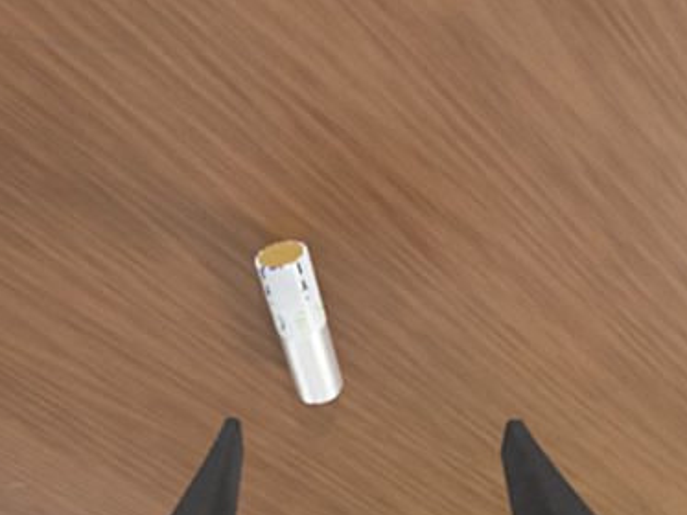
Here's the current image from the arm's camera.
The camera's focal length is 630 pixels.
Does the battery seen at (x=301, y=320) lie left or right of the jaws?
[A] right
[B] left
B
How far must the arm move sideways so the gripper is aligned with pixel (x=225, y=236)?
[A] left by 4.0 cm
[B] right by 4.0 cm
A
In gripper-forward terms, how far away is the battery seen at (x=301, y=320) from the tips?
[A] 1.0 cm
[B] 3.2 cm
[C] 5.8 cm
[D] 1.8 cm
B
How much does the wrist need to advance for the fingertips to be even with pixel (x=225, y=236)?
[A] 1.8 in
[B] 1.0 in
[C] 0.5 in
A
